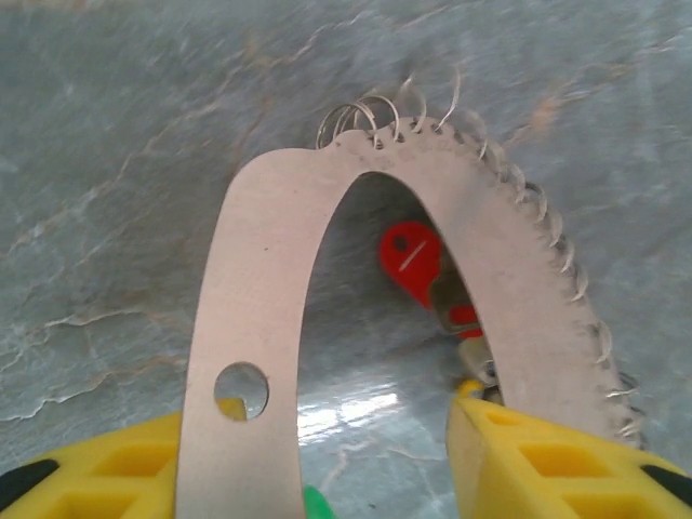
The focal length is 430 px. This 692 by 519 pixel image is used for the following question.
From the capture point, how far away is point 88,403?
120mm

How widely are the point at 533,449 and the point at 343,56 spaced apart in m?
0.121

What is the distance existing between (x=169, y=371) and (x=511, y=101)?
0.155m

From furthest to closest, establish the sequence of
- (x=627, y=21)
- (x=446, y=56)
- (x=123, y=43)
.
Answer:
(x=627, y=21)
(x=446, y=56)
(x=123, y=43)

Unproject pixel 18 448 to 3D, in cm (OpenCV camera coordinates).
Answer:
(-8.8, 5.1, 11.5)

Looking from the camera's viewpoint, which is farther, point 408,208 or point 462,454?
point 408,208

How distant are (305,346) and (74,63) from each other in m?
0.104

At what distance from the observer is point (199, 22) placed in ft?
0.388

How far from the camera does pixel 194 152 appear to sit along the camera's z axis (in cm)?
12.2

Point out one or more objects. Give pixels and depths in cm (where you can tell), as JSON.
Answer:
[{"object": "keyring", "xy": [261, 271]}, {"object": "red-headed key", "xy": [411, 254], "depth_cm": 14.5}]

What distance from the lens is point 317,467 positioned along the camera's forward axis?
15.2 cm

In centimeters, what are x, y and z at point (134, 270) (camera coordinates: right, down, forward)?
(-5.9, 0.3, 12.1)

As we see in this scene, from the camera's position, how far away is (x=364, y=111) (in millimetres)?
137

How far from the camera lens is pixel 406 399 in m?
0.162

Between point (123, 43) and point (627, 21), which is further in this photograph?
point (627, 21)

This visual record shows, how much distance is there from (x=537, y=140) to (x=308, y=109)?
97mm

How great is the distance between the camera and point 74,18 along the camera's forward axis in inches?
4.23

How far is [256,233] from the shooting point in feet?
0.278
